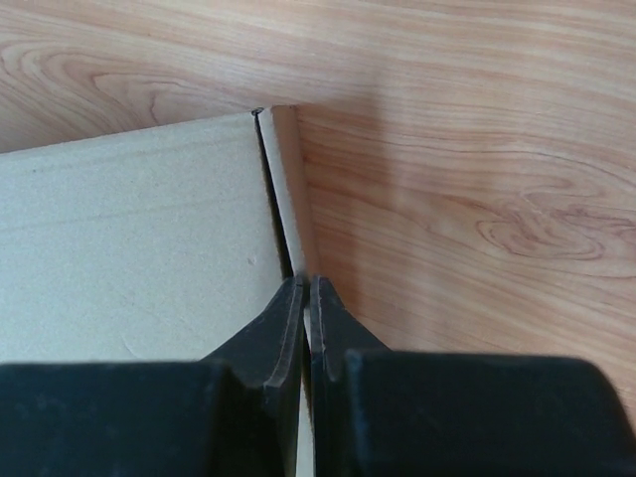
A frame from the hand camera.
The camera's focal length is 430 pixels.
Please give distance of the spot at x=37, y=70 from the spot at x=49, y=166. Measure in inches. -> 4.4 inches.
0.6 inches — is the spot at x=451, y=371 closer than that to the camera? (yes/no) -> No.
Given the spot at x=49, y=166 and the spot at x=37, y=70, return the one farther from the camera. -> The spot at x=37, y=70.
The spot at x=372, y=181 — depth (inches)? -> 7.4 inches.
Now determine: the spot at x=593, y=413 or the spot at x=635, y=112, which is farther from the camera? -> The spot at x=635, y=112.
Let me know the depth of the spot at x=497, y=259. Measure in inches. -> 7.0 inches.
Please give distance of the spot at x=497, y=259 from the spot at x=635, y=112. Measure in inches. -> 2.7 inches.
